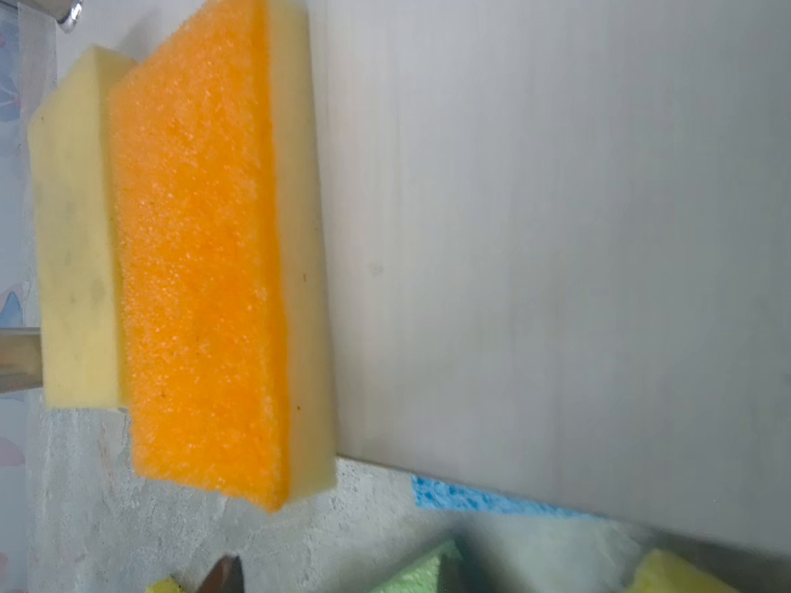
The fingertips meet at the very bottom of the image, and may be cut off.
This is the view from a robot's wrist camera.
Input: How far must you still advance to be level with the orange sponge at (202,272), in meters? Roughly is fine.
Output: Approx. 0.05 meters.
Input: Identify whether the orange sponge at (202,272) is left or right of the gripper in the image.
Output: Going by the photo, left.
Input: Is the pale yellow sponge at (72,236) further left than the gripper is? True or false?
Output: true
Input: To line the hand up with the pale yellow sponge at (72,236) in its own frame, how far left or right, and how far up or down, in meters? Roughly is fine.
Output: Move 0.10 meters left and 0.04 meters up.
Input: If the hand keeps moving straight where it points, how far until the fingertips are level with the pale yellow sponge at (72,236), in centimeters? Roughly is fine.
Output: Something like 10 centimeters.
